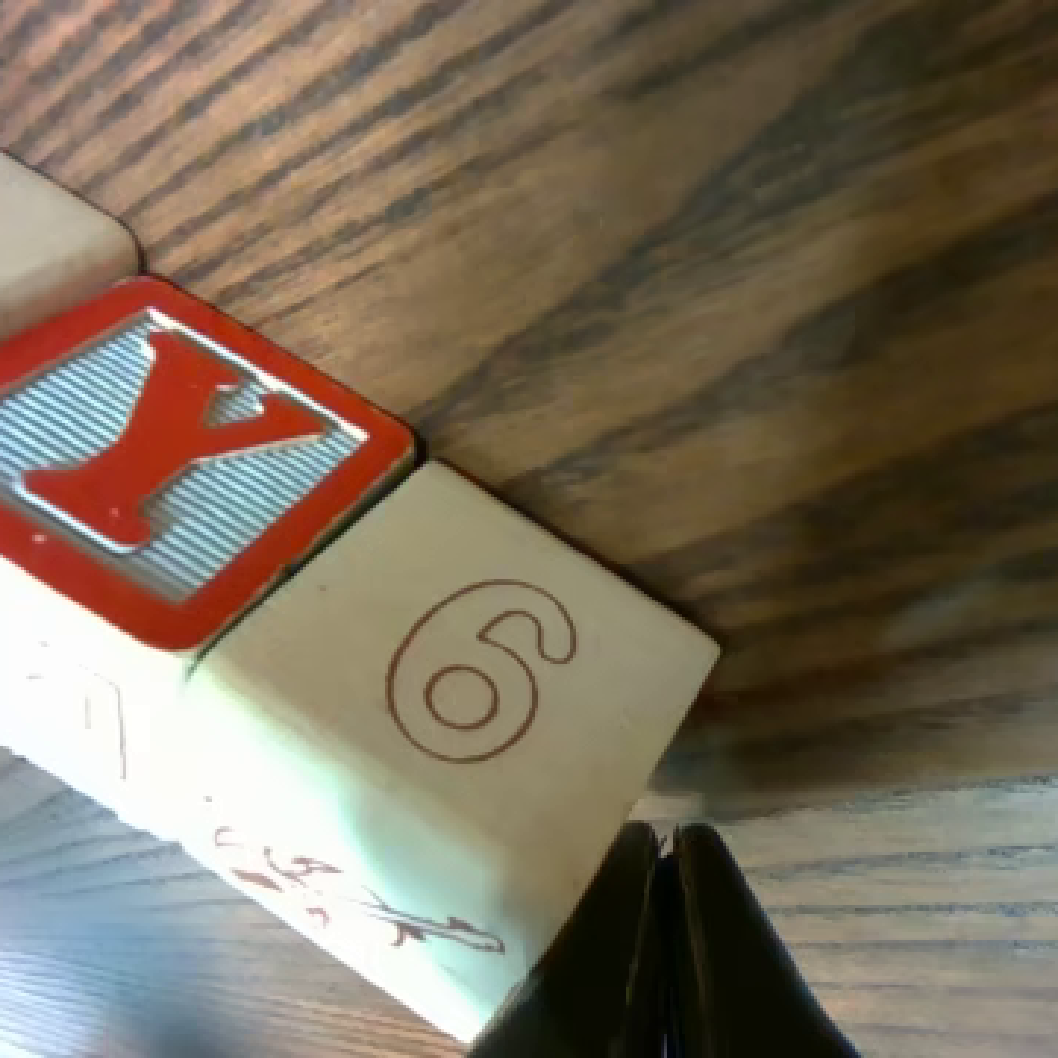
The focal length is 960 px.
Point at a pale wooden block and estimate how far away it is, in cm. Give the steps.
Location: (436, 706)
Edge pixels: (250, 615), (604, 852)
Size in the image = sqrt((604 - 250)^2 + (852 - 615)^2) = 426 px
Actual size ≈ 3.3 cm
Depth = focal length * actual size / size in the image = 960 * 3.3 / 426 = 7.4 cm
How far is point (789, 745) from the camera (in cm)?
9.0
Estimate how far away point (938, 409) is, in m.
0.07
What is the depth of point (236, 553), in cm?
7.6
